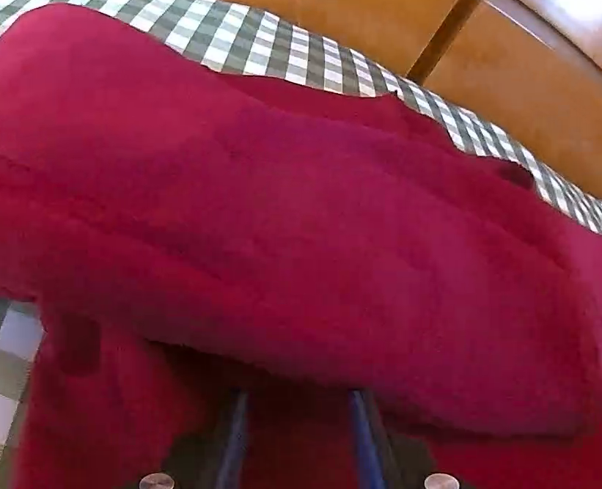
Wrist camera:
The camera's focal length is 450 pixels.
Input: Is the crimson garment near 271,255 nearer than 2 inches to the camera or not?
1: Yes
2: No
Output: 2
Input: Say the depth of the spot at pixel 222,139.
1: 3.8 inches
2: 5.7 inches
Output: 2
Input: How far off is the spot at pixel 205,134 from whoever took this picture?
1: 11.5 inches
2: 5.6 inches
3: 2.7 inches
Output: 2
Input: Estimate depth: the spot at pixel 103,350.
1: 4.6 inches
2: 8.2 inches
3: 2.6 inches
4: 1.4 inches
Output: 1
